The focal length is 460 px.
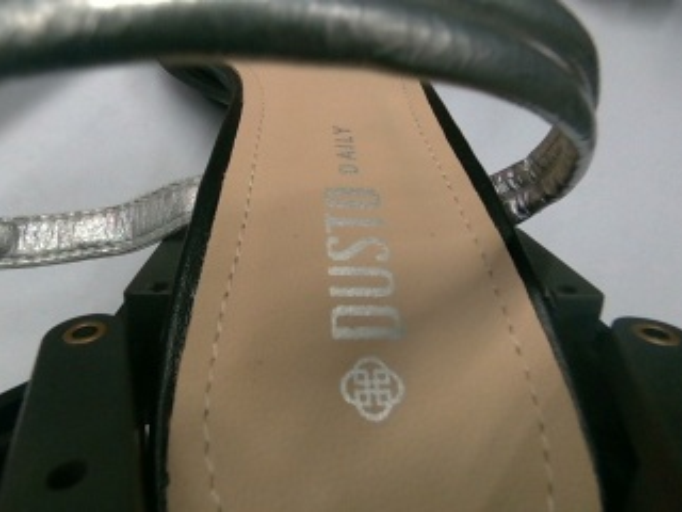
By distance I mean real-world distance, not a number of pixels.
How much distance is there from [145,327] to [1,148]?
112 millimetres

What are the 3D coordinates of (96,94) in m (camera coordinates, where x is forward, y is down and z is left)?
(0.152, -0.055, 0.083)

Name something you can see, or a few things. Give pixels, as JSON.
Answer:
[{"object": "insole", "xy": [363, 297]}, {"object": "silver ankle strap", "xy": [182, 41]}]

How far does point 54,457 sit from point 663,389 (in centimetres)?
7.0

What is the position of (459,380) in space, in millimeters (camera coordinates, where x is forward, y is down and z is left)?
(56, 15, -14)

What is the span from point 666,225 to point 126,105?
0.594 feet

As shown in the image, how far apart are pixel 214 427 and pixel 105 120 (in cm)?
13.2

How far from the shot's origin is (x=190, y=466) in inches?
1.88

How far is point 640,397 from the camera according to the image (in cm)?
5.8

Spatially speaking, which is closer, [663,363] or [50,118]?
[663,363]

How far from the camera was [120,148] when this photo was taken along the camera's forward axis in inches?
5.61

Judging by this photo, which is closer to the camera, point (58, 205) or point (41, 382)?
point (41, 382)

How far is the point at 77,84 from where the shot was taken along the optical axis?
153 millimetres

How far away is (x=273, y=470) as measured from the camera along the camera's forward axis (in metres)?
0.048

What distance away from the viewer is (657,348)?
65 mm

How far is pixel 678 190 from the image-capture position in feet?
0.532

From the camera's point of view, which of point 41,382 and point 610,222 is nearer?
point 41,382

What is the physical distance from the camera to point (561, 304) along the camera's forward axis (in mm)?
71
